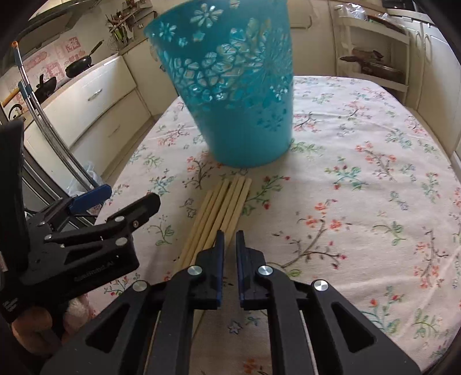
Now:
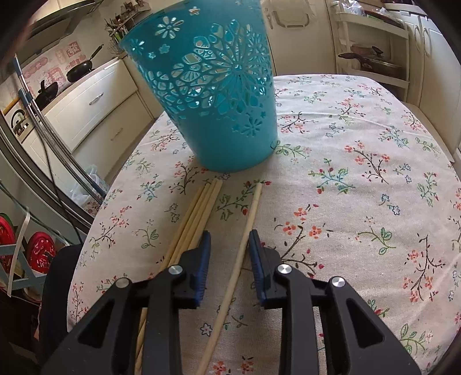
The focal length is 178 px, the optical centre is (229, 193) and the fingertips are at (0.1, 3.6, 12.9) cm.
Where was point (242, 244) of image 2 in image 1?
[267, 238]
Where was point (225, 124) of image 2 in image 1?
[248, 118]
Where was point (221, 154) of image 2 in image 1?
[241, 148]
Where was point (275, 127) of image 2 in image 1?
[290, 124]
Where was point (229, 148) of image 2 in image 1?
[250, 143]
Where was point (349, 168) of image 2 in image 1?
[361, 166]
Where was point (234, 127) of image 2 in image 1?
[257, 121]
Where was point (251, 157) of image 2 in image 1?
[269, 153]
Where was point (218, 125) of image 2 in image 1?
[241, 119]
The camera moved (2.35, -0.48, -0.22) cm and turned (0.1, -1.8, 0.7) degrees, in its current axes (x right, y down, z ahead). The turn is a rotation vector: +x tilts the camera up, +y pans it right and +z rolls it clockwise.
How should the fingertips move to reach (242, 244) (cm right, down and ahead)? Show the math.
Same point in image 1: (267, 238)
Lens distortion: small
Corrected for the turn = (267, 238) rotated by (-0.1, 1.8, -0.7) degrees = (273, 238)
Disparity in x = 273 - 242 = 31 px
Pixels from centre = 273 - 229 = 44 px
Depth = (focal length · move right - pixels from centre · move ahead) / disparity = (178 · 2.35 - 44 · (-0.22)) / 31 = (418.3 - (-9.68)) / 31 = 427.98 / 31 = 13.8 cm
Right of the camera = (x - centre x) · depth / focal length = (242 - 229) · 13.8 / 178 = 1.0 cm
Down from the camera = (y - centre y) · depth / focal length = (244 - 193) · 13.8 / 178 = 4.0 cm
Offset = (right, down, depth) - fingertips = (1.0, 4.0, 13.8) - (0.1, 3.6, 12.9) = (0.9, 0.4, 0.9) cm
Is that point where the fingertips would close? maybe
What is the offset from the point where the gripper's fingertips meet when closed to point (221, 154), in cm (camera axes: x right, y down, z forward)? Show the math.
Same point in image 1: (241, 148)
Lens distortion: small
Corrected for the turn = (241, 148) rotated by (-0.1, 1.8, -0.7) degrees = (246, 148)
Disparity in x = 246 - 221 = 25 px
Pixels from centre = 246 - 229 = 17 px
Depth = (focal length · move right - pixels from centre · move ahead) / disparity = (178 · 2.35 - 17 · (-0.22)) / 25 = (418.3 - (-3.74)) / 25 = 422.04 / 25 = 16.9 cm
Right of the camera = (x - centre x) · depth / focal length = (221 - 229) · 16.9 / 178 = -0.8 cm
Down from the camera = (y - centre y) · depth / focal length = (154 - 193) · 16.9 / 178 = -3.7 cm
Offset = (right, down, depth) - fingertips = (-0.8, -3.7, 16.9) - (0.1, 3.6, 12.9) = (-0.9, -7.3, 4.0) cm
Is that point where the fingertips would close? no
